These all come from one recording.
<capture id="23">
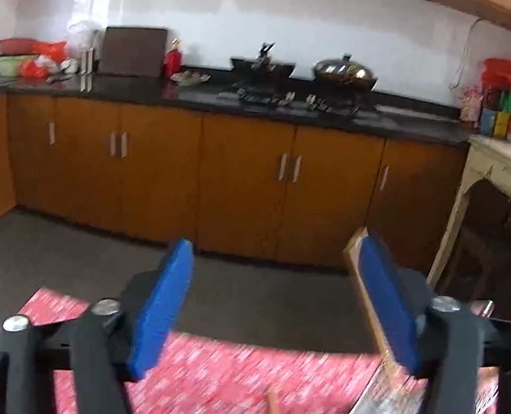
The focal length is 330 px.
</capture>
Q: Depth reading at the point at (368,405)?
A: approximately 1 foot
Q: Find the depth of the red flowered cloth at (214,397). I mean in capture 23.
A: approximately 1 foot
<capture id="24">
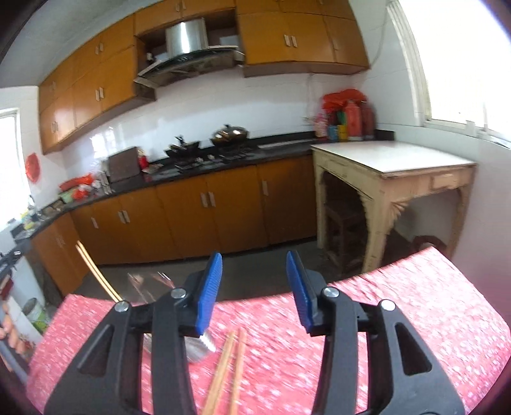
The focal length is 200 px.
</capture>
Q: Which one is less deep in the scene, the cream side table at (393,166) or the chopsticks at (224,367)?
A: the chopsticks
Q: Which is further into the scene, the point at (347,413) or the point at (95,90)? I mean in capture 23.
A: the point at (95,90)
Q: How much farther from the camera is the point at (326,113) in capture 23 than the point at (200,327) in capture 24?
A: 4 feet
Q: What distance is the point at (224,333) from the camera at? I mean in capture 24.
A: approximately 1 foot
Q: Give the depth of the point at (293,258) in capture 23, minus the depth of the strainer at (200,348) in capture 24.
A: 4 feet
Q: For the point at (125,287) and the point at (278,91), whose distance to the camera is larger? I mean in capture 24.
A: the point at (278,91)
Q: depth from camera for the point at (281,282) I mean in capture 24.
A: approximately 4 feet
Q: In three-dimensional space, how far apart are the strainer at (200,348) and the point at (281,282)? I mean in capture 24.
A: approximately 3 feet
